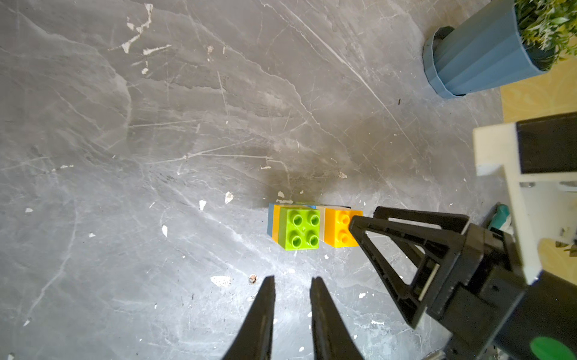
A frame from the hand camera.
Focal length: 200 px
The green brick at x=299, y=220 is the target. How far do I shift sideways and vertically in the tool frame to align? 0.3in right / 1.4in down
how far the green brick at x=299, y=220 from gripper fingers Roughly 3.9in
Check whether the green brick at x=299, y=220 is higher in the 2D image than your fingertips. Yes
